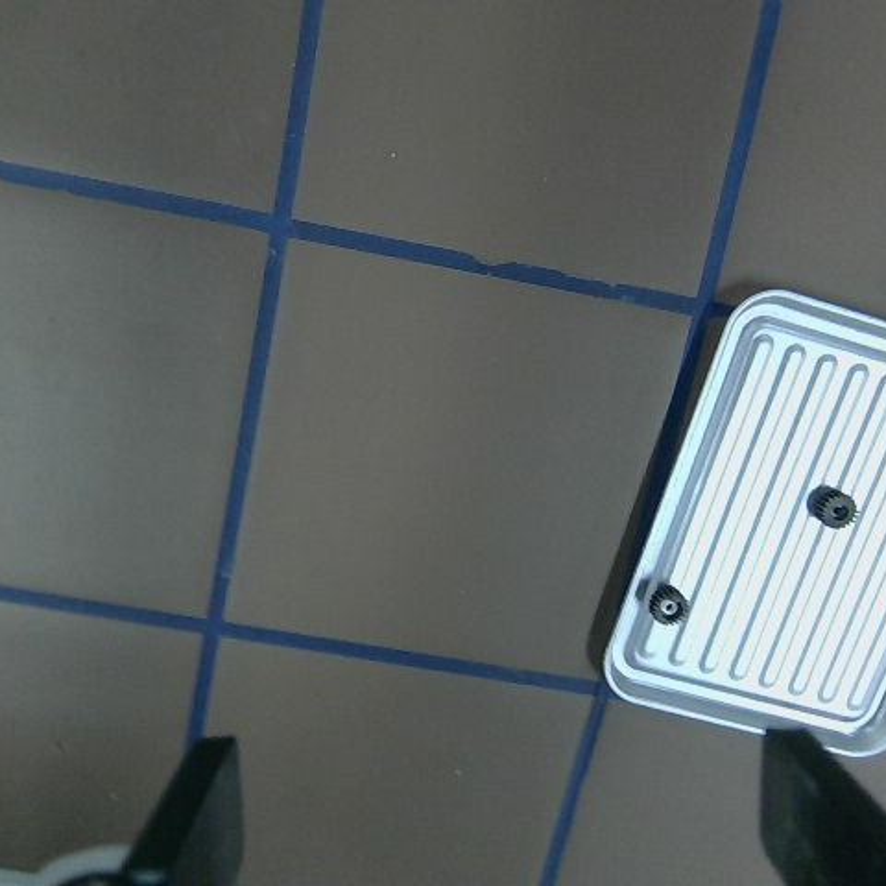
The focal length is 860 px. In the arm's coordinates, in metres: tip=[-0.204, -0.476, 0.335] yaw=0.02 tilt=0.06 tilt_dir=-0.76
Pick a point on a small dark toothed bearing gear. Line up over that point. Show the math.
Small dark toothed bearing gear: at (831, 506)
Spot straight below the gripper: (428, 453)
Gap right in the picture ≈ 0.234 m
Gap up in the picture ≈ -0.037 m
Picture right, in the arm's axes = (cos(yaw), sin(yaw)) = (cos(0.02), sin(0.02)) = (1.000, 0.020)
Picture up, in the arm's axes = (-sin(yaw), cos(yaw)) = (-0.020, 1.000)
Move = gap right × picture right + gap up × picture up = 0.234 × (1.000, 0.020) + (-0.037) × (-0.020, 1.000) = (0.235, -0.032) m
Goal = tip + move = (-0.204, -0.476) + (0.235, -0.032) = (0.031, -0.508) m
Length of the move = √(0.235² + (-0.032)²) = 0.237 m
Already lined up (within 0.02 m)? 0.237 ≥ 0.02, so no
